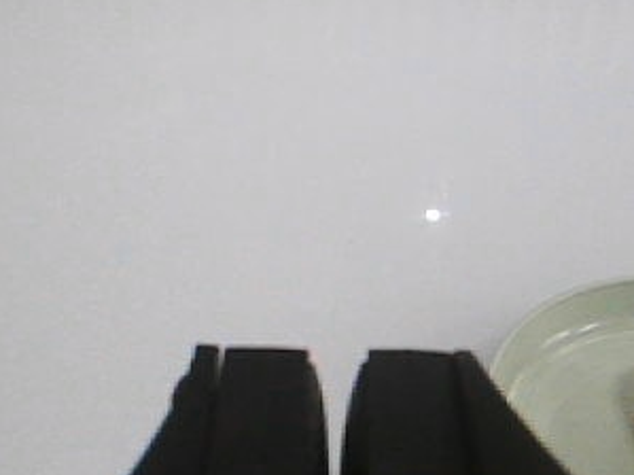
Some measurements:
measured depth of the surface at <605, 124> ... 0.646 metres.
range to the surface at <552, 278> ... 0.525 metres.
the surface at <145, 143> distance from lens ... 0.622 metres.
camera range to the surface at <270, 149> ... 0.618 metres.
the surface at <607, 378> camera depth ... 0.457 metres.
true distance the surface at <543, 291> to the surface at <331, 238> ... 0.113 metres.
lens-to-surface at <543, 291> distance ... 0.517 metres.
